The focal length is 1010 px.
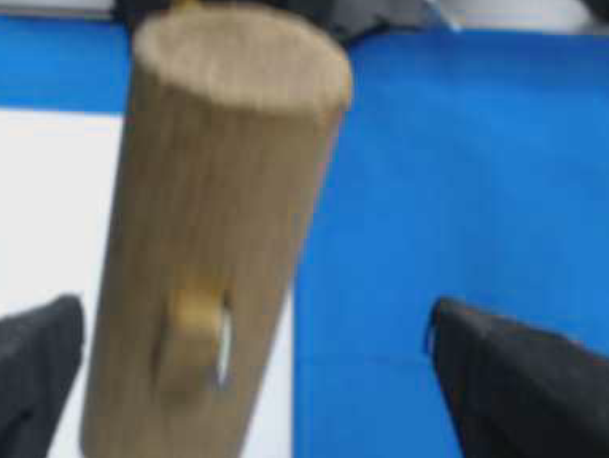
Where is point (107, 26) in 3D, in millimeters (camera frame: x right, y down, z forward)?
(-142, -146, 732)

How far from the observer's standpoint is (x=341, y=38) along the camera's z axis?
2.336 ft

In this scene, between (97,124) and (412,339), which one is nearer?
(412,339)

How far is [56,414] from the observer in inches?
5.98

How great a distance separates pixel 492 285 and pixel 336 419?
13.3 cm

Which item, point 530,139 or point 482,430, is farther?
point 530,139

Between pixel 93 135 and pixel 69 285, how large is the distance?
0.456 feet

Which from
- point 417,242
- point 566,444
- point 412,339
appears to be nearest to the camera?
point 566,444

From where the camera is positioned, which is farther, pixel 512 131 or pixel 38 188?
pixel 512 131

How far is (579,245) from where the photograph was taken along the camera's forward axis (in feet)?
1.888

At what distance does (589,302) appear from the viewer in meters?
0.538

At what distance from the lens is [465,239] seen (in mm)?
572

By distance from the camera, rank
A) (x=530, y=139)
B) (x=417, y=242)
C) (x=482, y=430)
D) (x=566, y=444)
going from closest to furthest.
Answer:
(x=566, y=444)
(x=482, y=430)
(x=417, y=242)
(x=530, y=139)

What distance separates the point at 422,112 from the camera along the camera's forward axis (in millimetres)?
674

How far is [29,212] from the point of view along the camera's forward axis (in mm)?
552

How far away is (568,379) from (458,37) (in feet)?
2.155

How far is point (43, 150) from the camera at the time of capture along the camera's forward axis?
0.601 meters

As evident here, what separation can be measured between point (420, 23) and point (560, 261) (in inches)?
10.54

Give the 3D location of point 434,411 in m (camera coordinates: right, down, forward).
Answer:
(0.060, 0.084, 0.467)

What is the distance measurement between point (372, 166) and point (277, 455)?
0.237m

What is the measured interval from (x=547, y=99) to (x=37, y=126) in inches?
13.36

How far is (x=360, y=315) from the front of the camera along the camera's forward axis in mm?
514

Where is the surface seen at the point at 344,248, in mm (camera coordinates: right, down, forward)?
(22, 11, 555)
